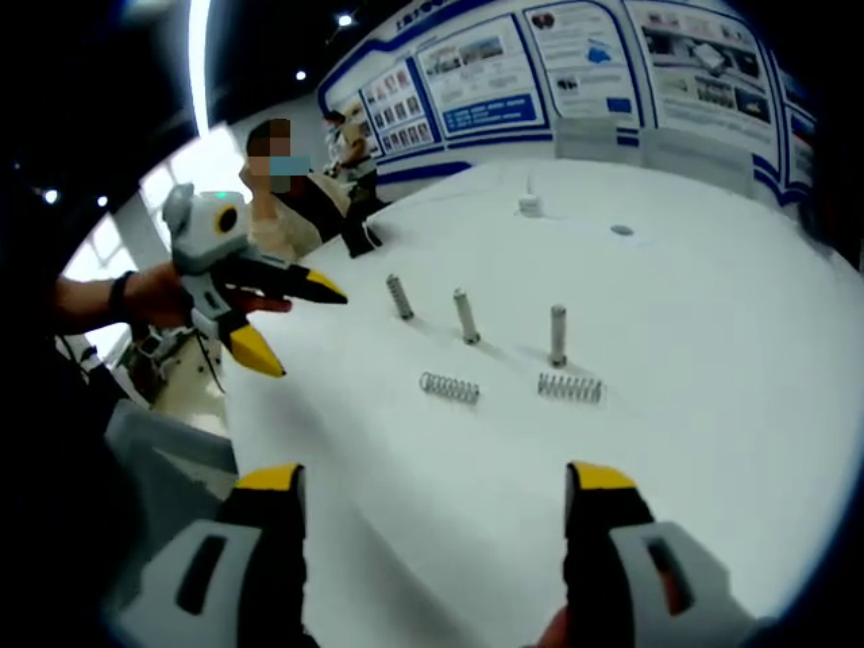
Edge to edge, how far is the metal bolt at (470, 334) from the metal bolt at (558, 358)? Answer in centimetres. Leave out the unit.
7.3
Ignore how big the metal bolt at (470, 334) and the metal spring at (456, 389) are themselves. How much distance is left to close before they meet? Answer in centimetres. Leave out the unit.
4.6
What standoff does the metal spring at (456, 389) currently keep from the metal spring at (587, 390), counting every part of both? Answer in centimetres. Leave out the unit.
4.8
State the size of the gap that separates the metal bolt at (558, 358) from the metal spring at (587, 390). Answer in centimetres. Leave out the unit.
1.0
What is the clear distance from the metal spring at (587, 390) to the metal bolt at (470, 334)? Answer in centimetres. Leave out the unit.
7.8
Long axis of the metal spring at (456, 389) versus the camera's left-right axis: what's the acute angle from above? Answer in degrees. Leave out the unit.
29
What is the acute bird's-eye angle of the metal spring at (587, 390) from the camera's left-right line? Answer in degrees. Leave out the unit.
26
